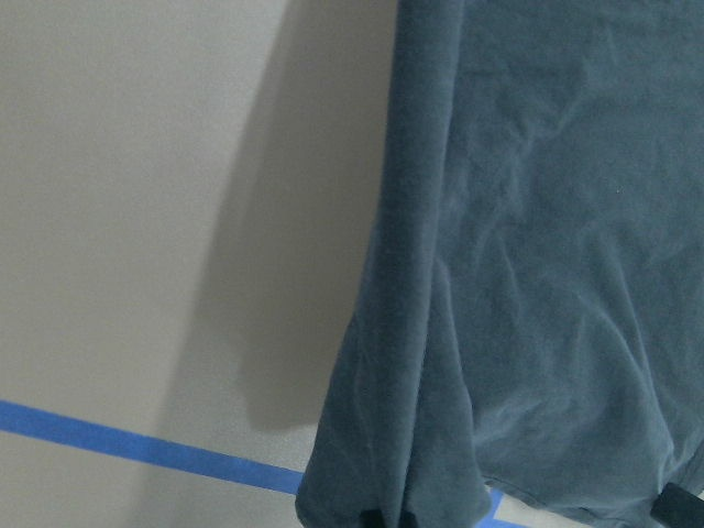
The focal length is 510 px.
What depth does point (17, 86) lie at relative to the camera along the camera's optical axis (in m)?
0.156

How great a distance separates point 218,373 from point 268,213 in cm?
6.4

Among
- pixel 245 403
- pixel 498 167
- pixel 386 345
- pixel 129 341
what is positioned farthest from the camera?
pixel 498 167

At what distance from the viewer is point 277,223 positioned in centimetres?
19.3

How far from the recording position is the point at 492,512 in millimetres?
264

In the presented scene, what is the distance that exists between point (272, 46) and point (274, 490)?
0.570 ft

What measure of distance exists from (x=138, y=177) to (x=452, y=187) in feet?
0.403

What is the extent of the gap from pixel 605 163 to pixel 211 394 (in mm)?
210

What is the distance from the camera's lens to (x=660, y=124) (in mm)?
261

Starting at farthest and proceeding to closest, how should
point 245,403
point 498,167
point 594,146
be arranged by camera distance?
point 594,146
point 498,167
point 245,403

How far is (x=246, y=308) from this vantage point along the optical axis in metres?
0.195

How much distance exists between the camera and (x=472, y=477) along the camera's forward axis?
0.541 ft

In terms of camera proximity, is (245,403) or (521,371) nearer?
(245,403)

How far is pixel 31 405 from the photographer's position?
0.563ft

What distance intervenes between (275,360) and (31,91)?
4.83 inches

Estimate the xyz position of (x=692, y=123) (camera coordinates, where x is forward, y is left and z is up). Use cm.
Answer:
(27.0, -18.0, 7.6)

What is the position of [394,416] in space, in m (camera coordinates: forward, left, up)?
(0.152, -0.012, -0.044)

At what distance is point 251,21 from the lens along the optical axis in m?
0.179

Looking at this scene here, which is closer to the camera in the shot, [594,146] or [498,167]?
[498,167]

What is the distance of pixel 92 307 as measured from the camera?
17.4 cm

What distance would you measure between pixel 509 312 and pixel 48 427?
0.188 meters

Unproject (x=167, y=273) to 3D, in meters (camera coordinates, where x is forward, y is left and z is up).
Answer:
(0.181, 0.065, -0.002)

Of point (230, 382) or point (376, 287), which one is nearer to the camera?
point (376, 287)
